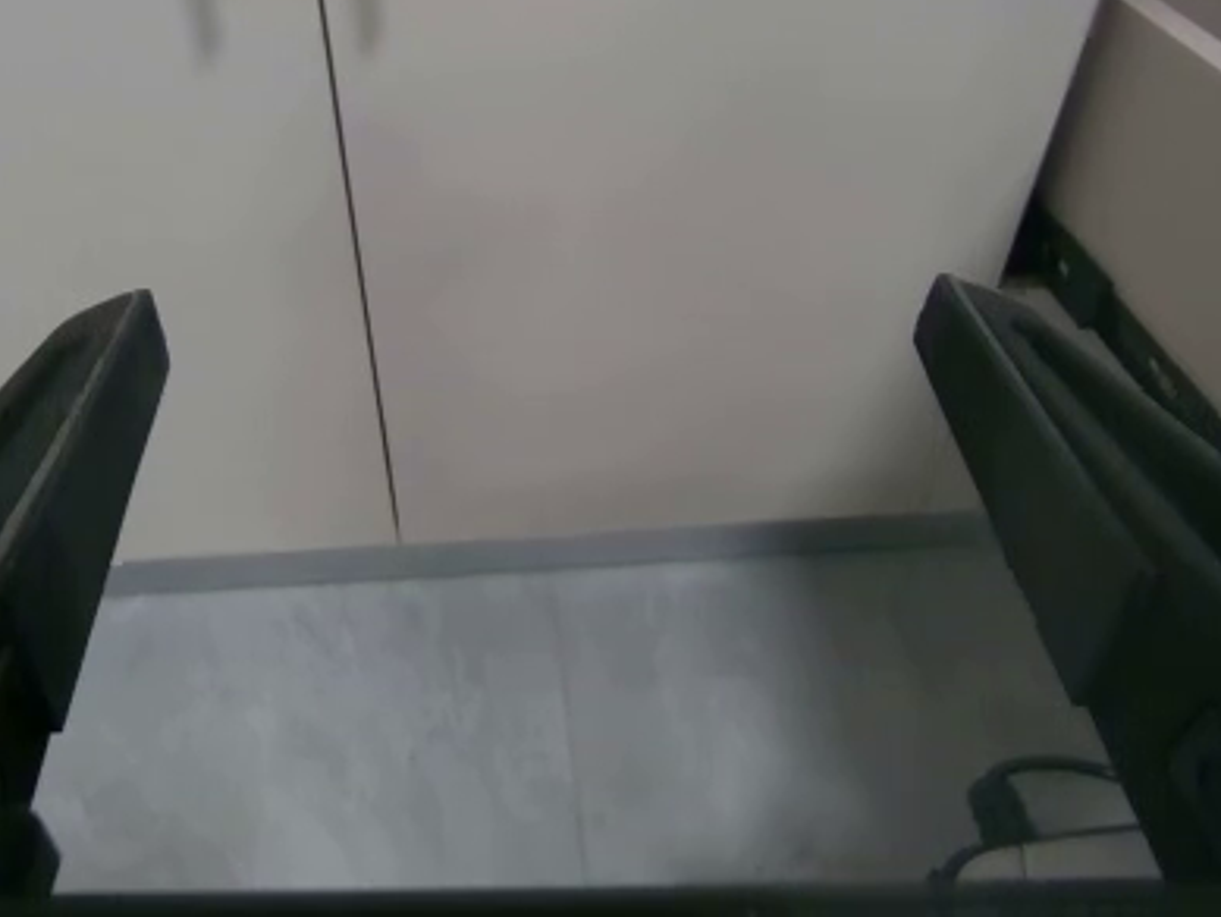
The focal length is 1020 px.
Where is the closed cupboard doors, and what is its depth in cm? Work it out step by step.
Pixel: (726, 164)
Edges: (349, 163), (1037, 163)
Size in the image = 1037 - 349 = 688 px
Real size: about 40.4 cm
Depth = focal length * real size / size in the image = 1020 * 40.4 / 688 = 59.9 cm
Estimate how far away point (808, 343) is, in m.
0.684
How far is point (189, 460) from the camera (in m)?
0.717
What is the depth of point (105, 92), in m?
0.529
